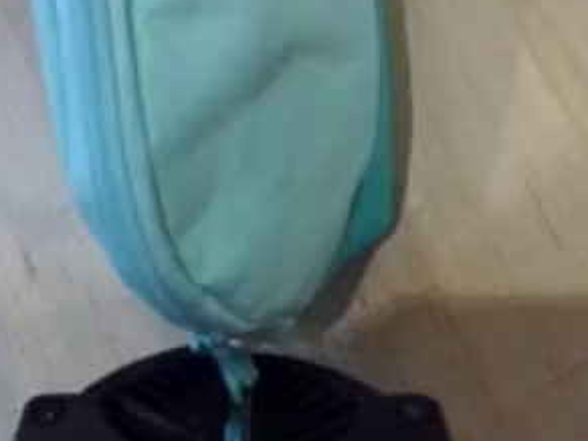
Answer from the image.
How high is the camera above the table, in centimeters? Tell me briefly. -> The camera is at 21.6 cm.
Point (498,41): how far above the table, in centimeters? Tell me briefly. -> Its height is 0.0 cm.
